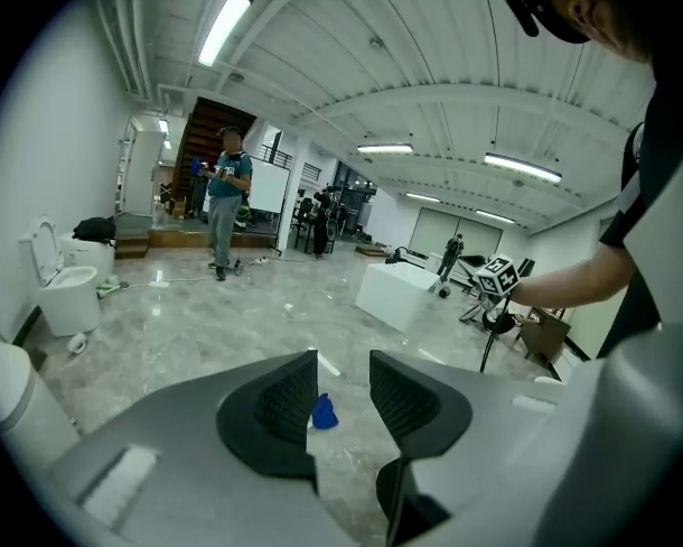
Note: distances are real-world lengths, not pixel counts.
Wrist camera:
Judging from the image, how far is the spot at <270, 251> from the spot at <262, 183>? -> around 4.4 feet
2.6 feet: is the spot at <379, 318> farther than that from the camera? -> yes
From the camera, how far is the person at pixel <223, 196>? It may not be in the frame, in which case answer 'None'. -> around 5.1 feet
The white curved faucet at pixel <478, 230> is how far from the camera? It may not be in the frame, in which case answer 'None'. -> None
